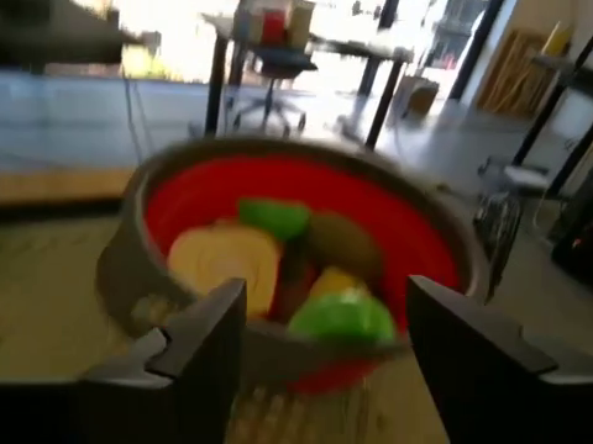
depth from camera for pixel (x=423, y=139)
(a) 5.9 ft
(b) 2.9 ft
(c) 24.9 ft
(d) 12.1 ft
d
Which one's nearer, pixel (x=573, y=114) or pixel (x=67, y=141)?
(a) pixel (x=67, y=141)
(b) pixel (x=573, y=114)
a
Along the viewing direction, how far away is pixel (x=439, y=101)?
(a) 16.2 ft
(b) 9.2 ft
a
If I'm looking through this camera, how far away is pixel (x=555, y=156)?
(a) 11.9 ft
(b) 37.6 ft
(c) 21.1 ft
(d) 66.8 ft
a
